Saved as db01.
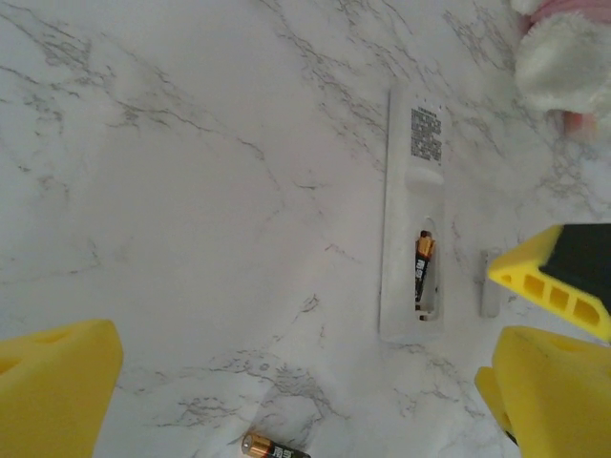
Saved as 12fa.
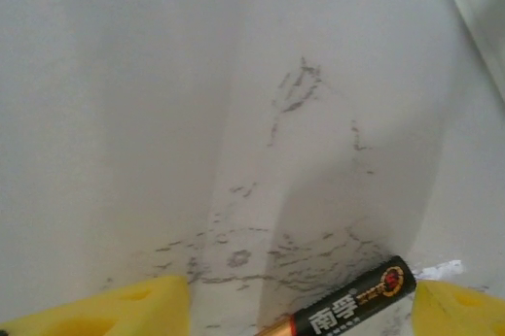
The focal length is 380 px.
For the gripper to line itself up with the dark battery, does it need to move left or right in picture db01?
Right.
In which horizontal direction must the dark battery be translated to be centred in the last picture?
Left.
